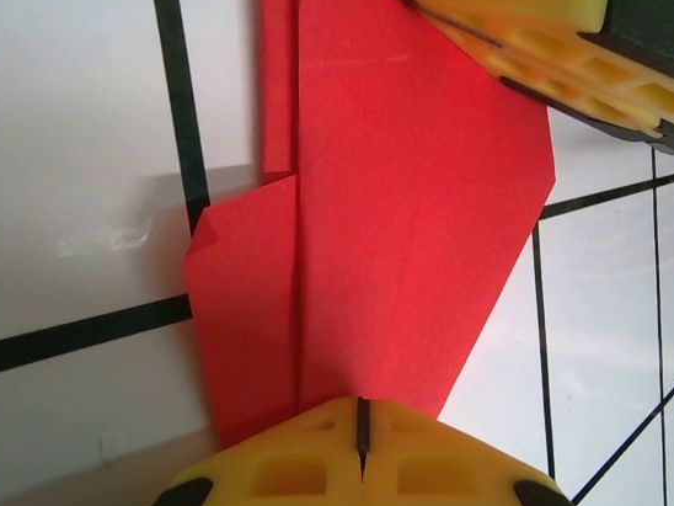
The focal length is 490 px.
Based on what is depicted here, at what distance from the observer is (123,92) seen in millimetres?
69

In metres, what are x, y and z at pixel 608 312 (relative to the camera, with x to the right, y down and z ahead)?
(0.100, 0.022, 0.174)

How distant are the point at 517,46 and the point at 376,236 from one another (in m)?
0.046

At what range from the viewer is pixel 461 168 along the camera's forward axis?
115mm

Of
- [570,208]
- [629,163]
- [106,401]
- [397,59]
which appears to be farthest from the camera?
[629,163]

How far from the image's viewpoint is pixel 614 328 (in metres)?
0.178

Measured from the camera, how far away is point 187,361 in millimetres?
77

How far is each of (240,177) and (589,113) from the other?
0.289 ft

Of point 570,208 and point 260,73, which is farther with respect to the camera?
point 570,208

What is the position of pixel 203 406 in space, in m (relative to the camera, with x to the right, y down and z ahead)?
(-0.021, 0.025, 0.079)

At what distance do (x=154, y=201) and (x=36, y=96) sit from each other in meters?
0.020

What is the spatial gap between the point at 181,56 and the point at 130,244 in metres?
0.030

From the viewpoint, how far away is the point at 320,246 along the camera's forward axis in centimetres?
8.7

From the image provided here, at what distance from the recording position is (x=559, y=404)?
0.153 metres

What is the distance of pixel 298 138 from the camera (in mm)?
86

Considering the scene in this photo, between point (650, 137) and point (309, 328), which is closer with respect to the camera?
point (309, 328)

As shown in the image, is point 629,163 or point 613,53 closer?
point 613,53

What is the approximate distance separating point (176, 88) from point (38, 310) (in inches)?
1.45

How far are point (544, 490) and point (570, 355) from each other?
0.108 metres

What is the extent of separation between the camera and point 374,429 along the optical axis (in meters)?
0.078

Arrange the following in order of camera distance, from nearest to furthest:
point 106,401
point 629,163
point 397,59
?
point 106,401, point 397,59, point 629,163

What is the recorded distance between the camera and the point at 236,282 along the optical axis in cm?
7.9

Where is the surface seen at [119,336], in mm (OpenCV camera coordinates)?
(-31, 12, 70)
